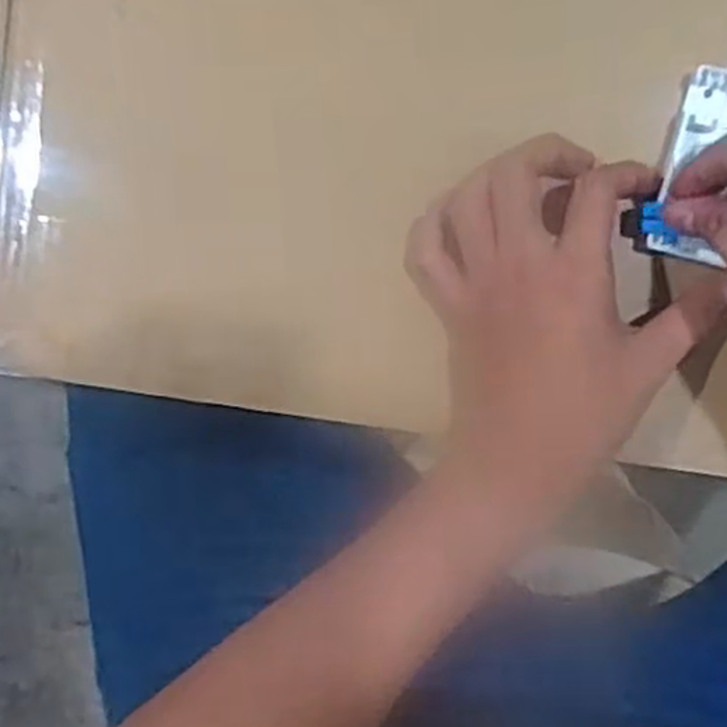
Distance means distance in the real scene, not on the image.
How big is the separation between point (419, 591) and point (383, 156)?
0.227m

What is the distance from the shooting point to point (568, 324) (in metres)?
0.386

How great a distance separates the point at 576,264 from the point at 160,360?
8.83 inches

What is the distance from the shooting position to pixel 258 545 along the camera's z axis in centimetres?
47.0

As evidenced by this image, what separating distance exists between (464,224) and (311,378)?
11.8cm

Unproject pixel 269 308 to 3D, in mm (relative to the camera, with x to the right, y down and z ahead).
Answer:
(-49, -29, 492)

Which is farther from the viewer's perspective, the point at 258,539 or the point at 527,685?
the point at 258,539

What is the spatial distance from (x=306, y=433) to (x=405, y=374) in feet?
0.199

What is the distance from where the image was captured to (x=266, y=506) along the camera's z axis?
1.564 ft

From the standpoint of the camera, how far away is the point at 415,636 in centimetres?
36.1

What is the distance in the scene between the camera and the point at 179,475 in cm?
48.4

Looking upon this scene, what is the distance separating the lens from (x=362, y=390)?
477mm

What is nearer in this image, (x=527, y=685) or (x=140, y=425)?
(x=527, y=685)

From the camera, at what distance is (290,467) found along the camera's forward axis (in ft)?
1.574

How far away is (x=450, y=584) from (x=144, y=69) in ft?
1.000

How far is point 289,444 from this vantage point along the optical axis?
483mm

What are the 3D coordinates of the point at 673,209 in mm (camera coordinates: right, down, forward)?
(137, -68, 409)

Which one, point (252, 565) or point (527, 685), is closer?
point (527, 685)

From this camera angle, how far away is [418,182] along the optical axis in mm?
479

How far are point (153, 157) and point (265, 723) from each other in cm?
29.2

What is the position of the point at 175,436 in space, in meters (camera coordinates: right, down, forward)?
(-0.098, 0.038, 0.489)
